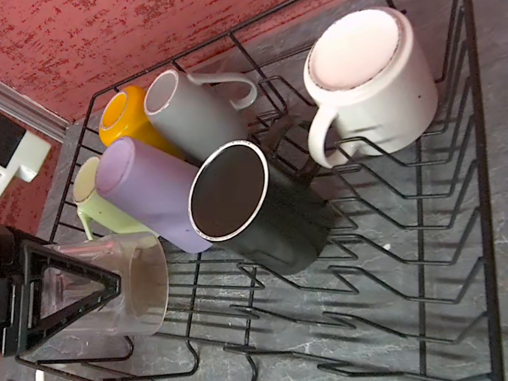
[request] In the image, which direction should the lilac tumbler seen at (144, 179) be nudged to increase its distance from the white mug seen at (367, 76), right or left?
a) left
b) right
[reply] a)
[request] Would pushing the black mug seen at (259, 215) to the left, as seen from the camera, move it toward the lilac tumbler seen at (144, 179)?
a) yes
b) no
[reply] a)
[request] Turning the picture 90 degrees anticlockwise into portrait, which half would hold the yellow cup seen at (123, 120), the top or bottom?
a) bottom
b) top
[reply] a)
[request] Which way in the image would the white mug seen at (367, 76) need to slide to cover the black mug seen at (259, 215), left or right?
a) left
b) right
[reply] a)
